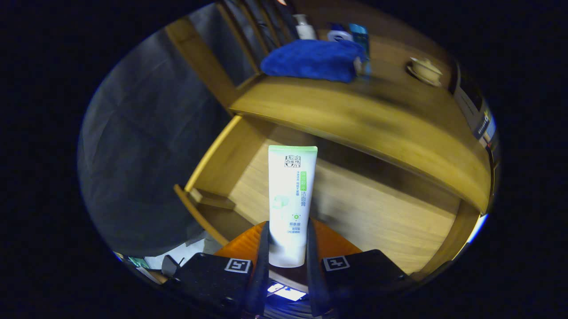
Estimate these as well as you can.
Let's figure out how wide the white tube at (290,158) is.

3.2 cm

If I'm looking through this camera, how far away is the white tube at (290,158)?

11.0 cm

